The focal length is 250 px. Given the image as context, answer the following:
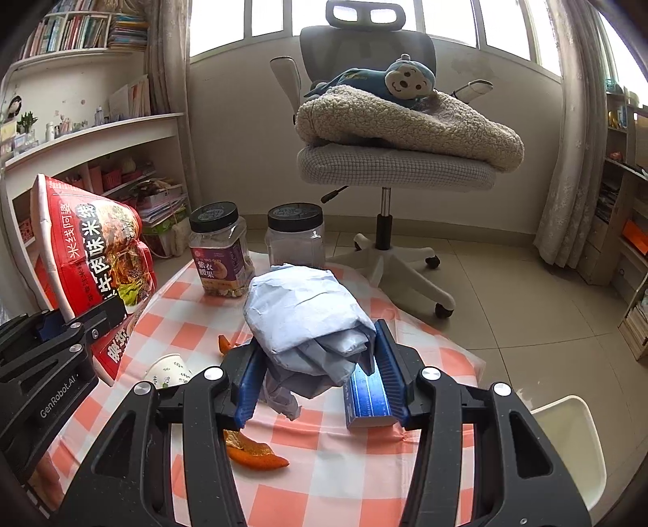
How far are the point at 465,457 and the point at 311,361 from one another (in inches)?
10.79

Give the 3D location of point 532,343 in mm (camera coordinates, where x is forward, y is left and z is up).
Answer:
(596, -708, -267)

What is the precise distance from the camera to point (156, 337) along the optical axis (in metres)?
0.367

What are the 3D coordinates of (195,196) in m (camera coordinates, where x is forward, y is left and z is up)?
(1.233, 0.719, 0.388)

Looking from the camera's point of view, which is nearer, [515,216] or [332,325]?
[332,325]

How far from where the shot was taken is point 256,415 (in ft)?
0.867

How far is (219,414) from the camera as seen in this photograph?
6.1 centimetres

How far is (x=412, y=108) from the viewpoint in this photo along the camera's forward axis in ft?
1.615

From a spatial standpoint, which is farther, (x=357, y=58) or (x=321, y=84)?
(x=357, y=58)

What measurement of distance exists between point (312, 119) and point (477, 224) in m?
1.149

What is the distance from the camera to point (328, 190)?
125.0 cm

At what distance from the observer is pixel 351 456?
21.8 cm

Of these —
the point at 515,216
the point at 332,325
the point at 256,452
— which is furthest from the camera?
the point at 515,216

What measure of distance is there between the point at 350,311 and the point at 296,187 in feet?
4.088

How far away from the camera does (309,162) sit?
45.4cm

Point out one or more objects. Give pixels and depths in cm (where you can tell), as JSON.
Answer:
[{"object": "checked worktop", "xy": [308, 483]}, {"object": "blue monkey toy", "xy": [389, 79], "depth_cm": 42.3}, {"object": "office chair", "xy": [389, 162], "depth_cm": 42.4}, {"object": "paper cup", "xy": [168, 371], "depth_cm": 24.7}, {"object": "fleece blanket", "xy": [409, 126], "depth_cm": 41.1}, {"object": "blue box", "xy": [369, 399], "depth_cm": 24.5}]

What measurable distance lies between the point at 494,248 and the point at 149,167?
6.612 feet

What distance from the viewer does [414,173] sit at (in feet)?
1.407
